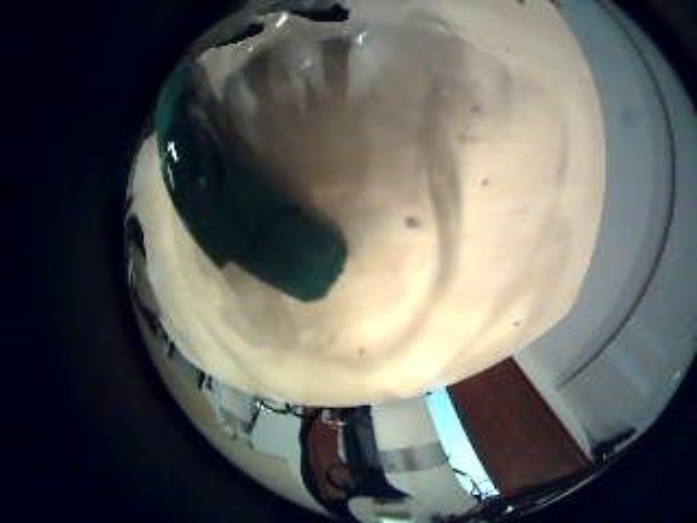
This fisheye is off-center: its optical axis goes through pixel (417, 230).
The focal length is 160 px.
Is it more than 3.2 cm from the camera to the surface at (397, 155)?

Yes

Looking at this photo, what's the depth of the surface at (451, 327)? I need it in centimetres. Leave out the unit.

11.5

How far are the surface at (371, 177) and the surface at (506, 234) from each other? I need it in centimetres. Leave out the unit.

8.6

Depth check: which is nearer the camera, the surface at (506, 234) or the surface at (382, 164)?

surface at (382, 164)

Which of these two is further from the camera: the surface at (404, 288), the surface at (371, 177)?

surface at (404, 288)

